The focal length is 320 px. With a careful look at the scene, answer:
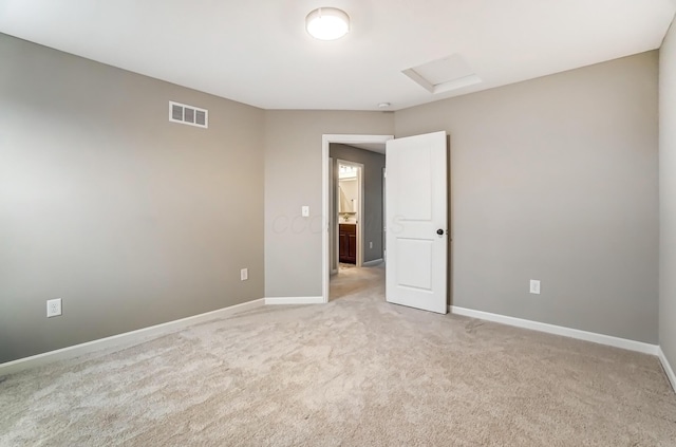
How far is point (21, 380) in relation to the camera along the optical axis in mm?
2008

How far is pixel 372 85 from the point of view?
295cm

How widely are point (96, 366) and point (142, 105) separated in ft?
6.81

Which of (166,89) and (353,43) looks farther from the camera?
(166,89)

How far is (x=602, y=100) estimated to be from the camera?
8.27 feet

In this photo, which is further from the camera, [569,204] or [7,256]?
[569,204]

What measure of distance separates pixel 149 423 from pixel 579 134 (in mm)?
3594

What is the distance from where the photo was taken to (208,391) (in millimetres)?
1892

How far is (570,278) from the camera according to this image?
8.79ft

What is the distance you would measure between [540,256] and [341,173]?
5.28 m

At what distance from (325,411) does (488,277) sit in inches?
85.7

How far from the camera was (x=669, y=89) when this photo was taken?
2.04 metres

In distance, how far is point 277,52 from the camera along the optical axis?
235cm

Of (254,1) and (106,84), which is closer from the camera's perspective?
(254,1)

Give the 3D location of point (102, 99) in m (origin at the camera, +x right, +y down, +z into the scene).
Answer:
(-1.86, -0.98, 2.49)

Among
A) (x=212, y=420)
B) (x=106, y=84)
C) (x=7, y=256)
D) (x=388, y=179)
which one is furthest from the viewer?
(x=388, y=179)

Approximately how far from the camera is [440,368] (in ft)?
7.08

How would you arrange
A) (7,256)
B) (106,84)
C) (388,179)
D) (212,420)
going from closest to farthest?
(212,420) < (7,256) < (106,84) < (388,179)

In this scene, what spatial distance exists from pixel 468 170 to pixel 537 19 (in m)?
1.49

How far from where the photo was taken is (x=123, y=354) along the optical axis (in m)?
2.39

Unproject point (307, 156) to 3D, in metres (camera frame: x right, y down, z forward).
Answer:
(-0.35, -0.78, 3.71)

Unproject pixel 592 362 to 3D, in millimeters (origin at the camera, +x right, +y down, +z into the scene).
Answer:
(1798, 987, 2230)

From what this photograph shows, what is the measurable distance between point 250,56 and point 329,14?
2.77ft
